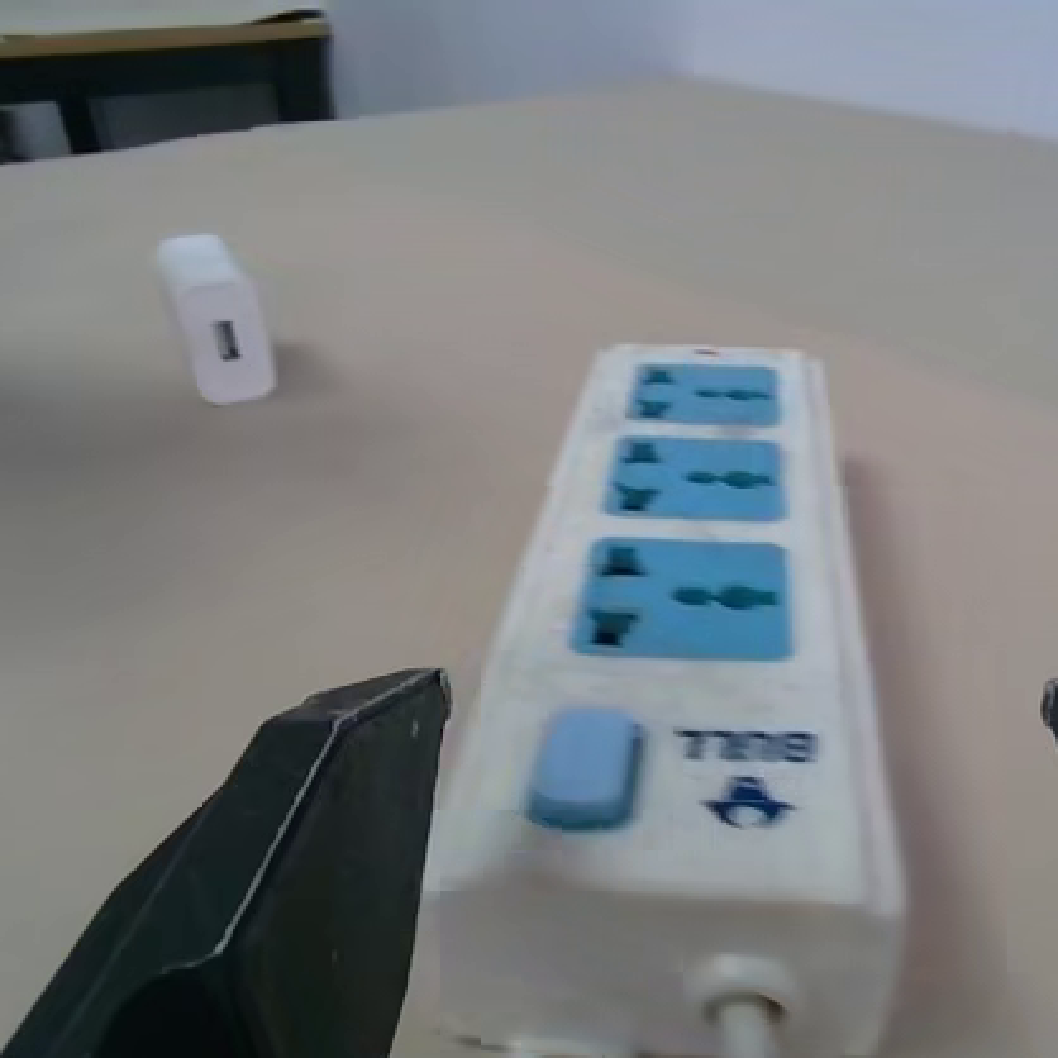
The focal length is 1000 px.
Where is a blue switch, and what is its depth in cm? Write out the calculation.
Position in the image: (585, 773)
Endpoints: (537, 760), (636, 777)
Size in the image = √((636 − 537)² + (777 − 760)²) = 100 px
Physical size ≈ 1.3 cm
Depth = focal length × physical size ÷ size in the image = 1000 × 1.3 ÷ 100 = 13.0 cm
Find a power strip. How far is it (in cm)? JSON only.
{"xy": [664, 841], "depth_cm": 12.2}
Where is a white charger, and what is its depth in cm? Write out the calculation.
Position in the image: (218, 322)
Endpoints: (192, 236), (246, 399)
Size in the image = √((246 − 192)² + (399 − 236)²) = 172 px
Physical size ≈ 5.3 cm
Depth = focal length × physical size ÷ size in the image = 1000 × 5.3 ÷ 172 = 30.8 cm
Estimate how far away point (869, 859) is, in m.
0.122
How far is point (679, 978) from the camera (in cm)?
12.5
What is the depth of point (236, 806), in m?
0.067
